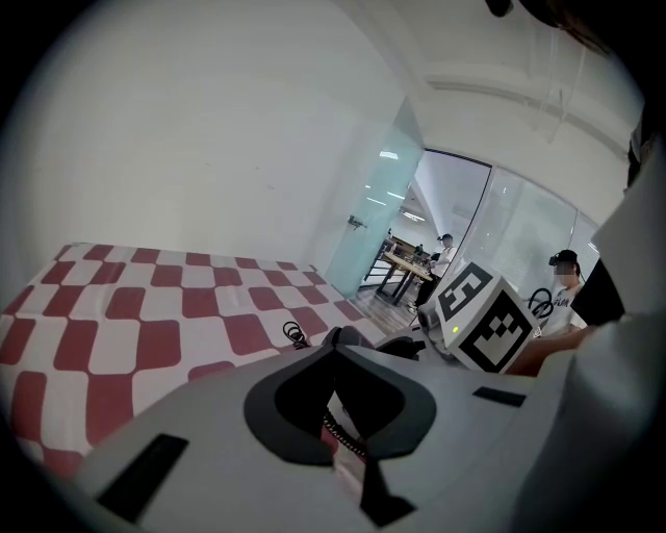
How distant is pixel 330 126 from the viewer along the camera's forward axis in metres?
0.89

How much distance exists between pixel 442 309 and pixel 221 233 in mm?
1075

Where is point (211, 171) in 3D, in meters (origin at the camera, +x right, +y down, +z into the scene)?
(-0.635, -0.504, 0.627)

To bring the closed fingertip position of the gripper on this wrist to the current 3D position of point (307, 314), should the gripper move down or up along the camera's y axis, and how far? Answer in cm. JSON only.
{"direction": "down", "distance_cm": 5.7}

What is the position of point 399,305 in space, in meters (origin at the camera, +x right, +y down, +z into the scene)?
(1.260, 0.733, 2.826)

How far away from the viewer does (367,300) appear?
8.185ft

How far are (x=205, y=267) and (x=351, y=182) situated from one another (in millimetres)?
1257

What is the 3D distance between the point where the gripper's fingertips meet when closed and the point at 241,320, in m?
0.23

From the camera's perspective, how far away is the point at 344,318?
1.313 feet

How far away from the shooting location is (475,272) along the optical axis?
0.368 ft

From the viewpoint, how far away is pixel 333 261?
1.49m

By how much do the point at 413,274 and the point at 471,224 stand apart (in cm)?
133.2

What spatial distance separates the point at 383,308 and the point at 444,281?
113.3cm

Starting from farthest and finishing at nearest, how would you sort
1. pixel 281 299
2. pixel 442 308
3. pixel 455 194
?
pixel 455 194 → pixel 281 299 → pixel 442 308

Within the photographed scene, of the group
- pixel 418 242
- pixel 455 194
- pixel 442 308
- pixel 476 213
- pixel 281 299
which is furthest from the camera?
pixel 418 242

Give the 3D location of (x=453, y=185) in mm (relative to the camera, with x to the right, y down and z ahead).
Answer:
(2042, -1386, 2113)

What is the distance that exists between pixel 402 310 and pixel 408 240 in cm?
170.0

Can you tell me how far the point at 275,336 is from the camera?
255 mm

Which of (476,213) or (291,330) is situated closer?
(291,330)

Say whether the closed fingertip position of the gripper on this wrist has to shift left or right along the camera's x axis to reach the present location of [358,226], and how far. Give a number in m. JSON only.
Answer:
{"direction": "right", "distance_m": 0.228}

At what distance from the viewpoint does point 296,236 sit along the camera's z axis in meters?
1.21

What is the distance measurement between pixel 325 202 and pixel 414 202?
2.88m

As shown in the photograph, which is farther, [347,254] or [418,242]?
[418,242]

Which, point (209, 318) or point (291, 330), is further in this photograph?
point (291, 330)

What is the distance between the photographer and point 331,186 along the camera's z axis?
1173 mm

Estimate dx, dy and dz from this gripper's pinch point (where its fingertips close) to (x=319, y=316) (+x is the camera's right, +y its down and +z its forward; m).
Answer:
(-0.039, 0.065, 0.253)

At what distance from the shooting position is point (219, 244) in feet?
2.77
